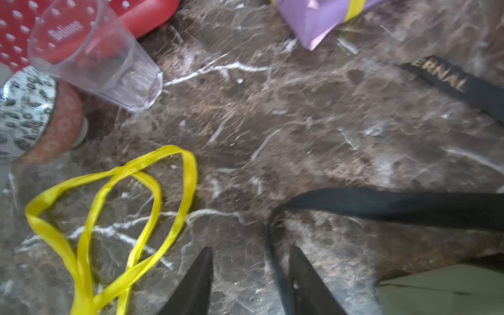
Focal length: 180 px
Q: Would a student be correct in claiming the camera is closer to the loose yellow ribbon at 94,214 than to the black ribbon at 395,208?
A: No.
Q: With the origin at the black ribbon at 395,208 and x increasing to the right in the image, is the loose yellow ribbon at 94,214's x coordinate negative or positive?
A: Negative.
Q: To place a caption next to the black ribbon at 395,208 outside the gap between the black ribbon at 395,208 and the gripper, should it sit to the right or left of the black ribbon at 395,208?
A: Right.
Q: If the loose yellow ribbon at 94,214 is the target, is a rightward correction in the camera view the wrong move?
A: Yes.
